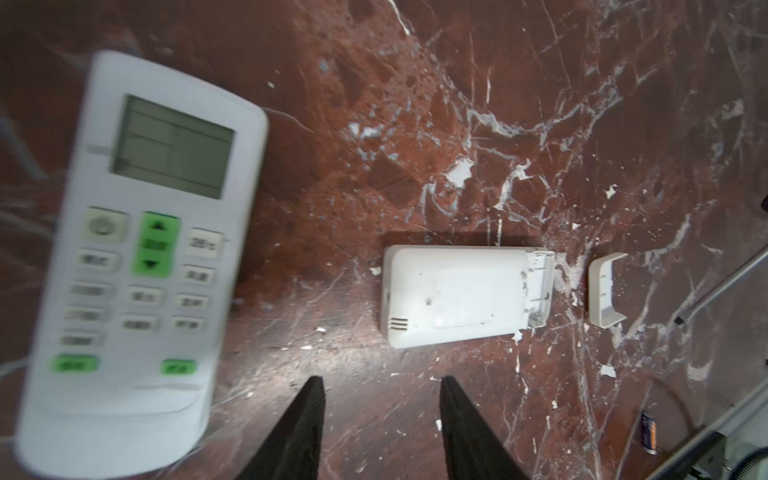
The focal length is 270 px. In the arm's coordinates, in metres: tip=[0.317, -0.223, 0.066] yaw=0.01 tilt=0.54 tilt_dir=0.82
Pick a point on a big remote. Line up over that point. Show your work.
Big remote: pixel (137, 257)
Where the gripper would land: (338, 328)
Gap right in the picture ~ -0.079 m
Gap up in the picture ~ 0.045 m
Picture right, in the arm's axes = (cos(yaw), sin(yaw)) = (cos(0.01), sin(0.01)) = (1.000, 0.010)
Picture up, in the arm's axes = (-sin(yaw), cos(yaw)) = (-0.010, 1.000)
Move = gap right * picture right + gap up * picture up = -0.079 * (1.000, 0.010) + 0.045 * (-0.010, 1.000) = (-0.079, 0.044) m
Target = tip + move = (0.317, -0.223) + (-0.079, 0.044) = (0.238, -0.179) m
Length of the move = sqrt((-0.079)**2 + 0.044**2) = 0.090 m
Lined up already (within 0.02 m)? 0.090 >= 0.02, so no
